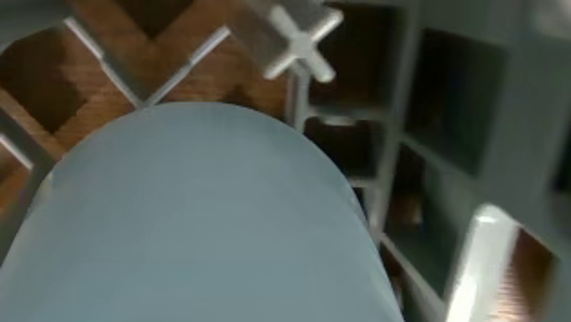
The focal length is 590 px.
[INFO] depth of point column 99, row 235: 82 millimeters.
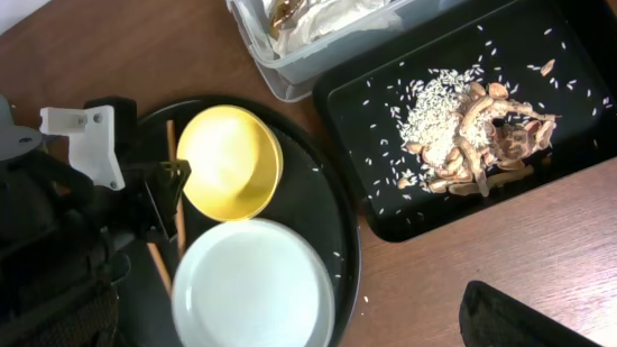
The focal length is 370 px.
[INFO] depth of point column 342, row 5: 376 millimeters.
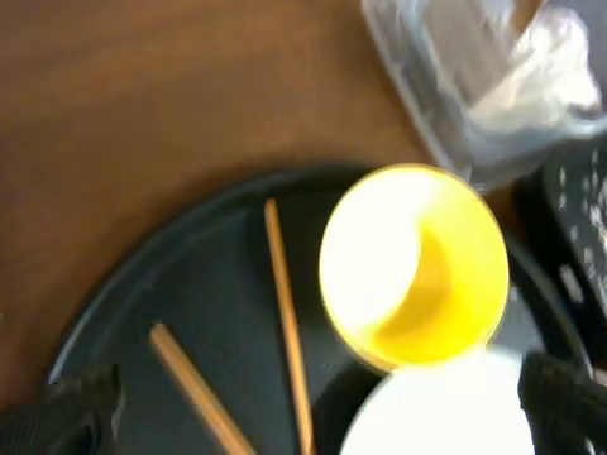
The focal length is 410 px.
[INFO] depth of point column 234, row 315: 262 millimeters.
